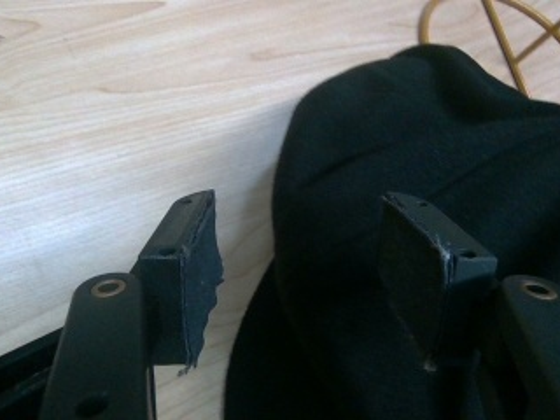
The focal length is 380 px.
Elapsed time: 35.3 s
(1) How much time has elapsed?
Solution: 35.3 s
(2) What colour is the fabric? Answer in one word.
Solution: Black
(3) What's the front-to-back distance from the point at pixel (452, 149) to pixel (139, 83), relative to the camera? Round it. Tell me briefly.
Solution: Close to 0.04 m.
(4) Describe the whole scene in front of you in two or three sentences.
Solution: A piece of black fabric lies on a light wood-grain surface, covering much of the right side of the view. My two dark gripper fingers, with worn pads, reach in from the bottom, and part of a thin yellowish-brown cord or wire shows at the top right.
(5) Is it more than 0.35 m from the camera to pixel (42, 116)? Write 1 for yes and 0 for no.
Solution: 0
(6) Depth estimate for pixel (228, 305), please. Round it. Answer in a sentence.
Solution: Pixel (228, 305) sits about 0.18 m away.
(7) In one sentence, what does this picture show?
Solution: It shows the two jaws of my gripper open above a dark cloth on a pale wooden-looking surface.
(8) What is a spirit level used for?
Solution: It is used to check whether a surface is perfectly horizontal or vertical.
